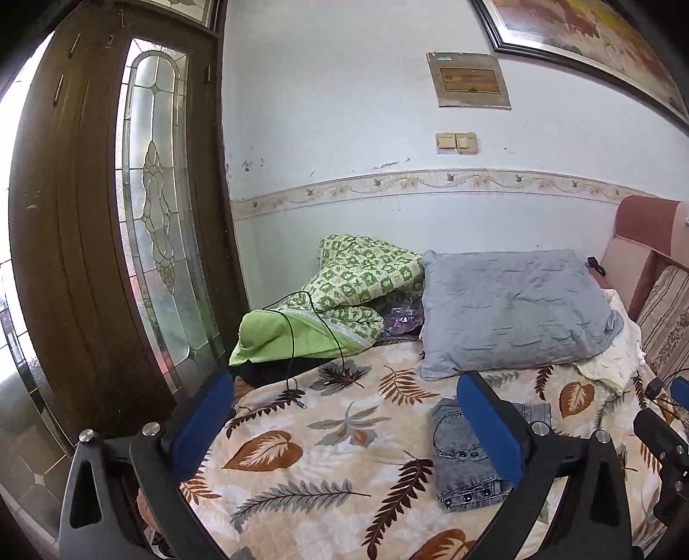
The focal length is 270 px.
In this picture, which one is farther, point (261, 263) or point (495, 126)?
point (261, 263)

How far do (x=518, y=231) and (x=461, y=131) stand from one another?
18.50 inches

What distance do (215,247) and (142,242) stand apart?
0.390 metres

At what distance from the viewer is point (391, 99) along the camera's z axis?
0.864 metres

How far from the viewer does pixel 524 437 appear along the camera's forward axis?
0.201ft

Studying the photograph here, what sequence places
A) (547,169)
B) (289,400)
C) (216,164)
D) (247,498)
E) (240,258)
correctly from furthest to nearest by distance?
1. (240,258)
2. (216,164)
3. (547,169)
4. (289,400)
5. (247,498)

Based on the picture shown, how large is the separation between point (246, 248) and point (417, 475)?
1.206m

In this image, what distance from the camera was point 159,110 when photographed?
25.81 inches

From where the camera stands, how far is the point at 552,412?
0.428 metres

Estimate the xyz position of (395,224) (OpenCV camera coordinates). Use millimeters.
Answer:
(213, -293, 1038)

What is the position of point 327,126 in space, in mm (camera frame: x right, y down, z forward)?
(-72, -736, 977)

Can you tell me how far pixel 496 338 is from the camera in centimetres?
59.9

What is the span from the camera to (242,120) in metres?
1.050

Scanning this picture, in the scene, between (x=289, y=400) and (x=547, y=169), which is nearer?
(x=289, y=400)

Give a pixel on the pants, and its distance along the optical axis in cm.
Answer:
(461, 457), 35.6 cm

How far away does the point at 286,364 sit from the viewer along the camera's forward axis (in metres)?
0.691

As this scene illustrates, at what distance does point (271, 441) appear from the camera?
47.4 centimetres

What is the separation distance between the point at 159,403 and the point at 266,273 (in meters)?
0.802
